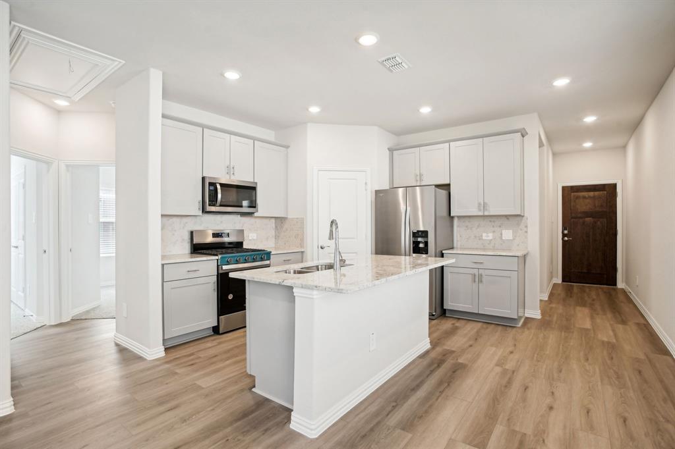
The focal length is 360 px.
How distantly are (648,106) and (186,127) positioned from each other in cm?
535

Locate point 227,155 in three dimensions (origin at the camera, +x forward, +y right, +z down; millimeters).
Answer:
(4297, -1327, -836)

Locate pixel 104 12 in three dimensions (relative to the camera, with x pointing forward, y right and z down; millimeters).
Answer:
(2324, -1515, -1382)

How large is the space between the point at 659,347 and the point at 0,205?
5480 mm

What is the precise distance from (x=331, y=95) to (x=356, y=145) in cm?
126

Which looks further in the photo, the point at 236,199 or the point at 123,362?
the point at 236,199

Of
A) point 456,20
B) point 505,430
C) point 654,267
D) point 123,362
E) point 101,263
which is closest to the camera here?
point 505,430

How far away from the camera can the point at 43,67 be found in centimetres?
309

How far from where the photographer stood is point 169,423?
213 cm

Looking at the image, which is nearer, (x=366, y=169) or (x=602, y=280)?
(x=366, y=169)

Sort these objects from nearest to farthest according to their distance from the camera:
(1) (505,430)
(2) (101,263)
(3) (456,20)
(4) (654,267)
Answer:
(1) (505,430), (3) (456,20), (4) (654,267), (2) (101,263)

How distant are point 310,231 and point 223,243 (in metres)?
1.14

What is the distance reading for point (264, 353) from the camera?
8.10 feet

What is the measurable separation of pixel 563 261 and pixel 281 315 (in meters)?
6.79

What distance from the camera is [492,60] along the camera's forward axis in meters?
3.02

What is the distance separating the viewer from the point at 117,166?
3564 millimetres

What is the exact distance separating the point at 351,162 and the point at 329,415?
138 inches

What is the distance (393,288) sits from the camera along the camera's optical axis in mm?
2834

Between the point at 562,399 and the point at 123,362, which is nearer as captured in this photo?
the point at 562,399

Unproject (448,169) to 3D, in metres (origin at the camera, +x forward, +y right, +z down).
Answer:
(4.84, 1.50, -0.74)

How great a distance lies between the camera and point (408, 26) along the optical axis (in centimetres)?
251

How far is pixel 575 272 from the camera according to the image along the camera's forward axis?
7.00m

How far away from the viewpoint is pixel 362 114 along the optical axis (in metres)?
4.47
